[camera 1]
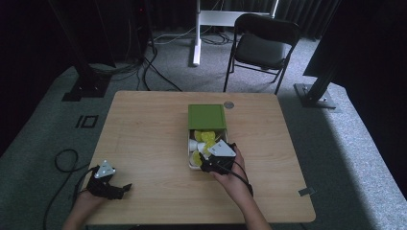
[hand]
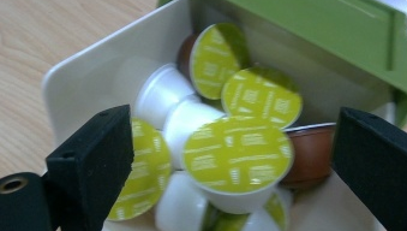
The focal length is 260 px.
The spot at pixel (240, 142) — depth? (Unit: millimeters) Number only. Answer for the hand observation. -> 130
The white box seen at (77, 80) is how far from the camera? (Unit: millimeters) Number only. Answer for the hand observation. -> 117
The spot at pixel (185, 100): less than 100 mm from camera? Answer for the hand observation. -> no
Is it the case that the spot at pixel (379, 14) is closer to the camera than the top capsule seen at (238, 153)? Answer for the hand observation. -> no
